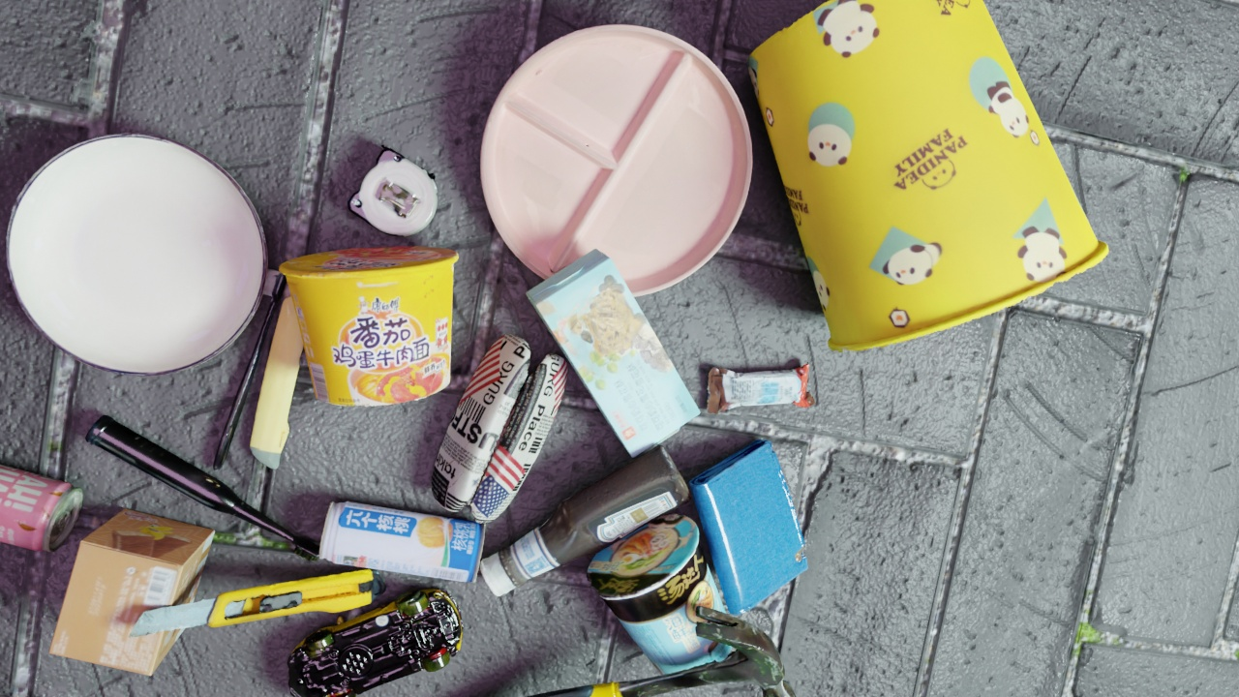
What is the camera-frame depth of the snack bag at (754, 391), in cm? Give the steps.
Opposite edges: (707, 390), (808, 386)
True size across the view ≈ 9.4 cm
Apparent size = sqrt((808 - 707)^2 + (390 - 386)^2) = 101 px
Focal length ≈ 890 px
Distance from the camera = focal length * true size / apparent size = 890 * 9.4 / 101 = 82.8 cm
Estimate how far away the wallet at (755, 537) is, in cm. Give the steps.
Opposite edges: (727, 457), (773, 593)
True size across the view ≈ 13.3 cm
Apparent size = sqrt((773 - 727)^2 + (593 - 457)^2) = 144 px
Distance from the camera = focal length * true size / apparent size = 890 * 13.3 / 144 = 82.2 cm
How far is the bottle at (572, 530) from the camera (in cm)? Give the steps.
Opposite edges: (485, 583), (677, 467)
True size across the view ≈ 20.0 cm
Apparent size = sqrt((677 - 485)^2 + (583 - 467)^2) = 224 px
Distance from the camera = focal length * true size / apparent size = 890 * 20.0 / 224 = 79.5 cm
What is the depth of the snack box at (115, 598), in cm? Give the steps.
Opposite edges: (154, 515), (111, 668)
True size across the view ≈ 12.9 cm
Apparent size = sqrt((154 - 111)^2 + (668 - 515)^2) = 159 px
Distance from the camera = focal length * true size / apparent size = 890 * 12.9 / 159 = 72.2 cm
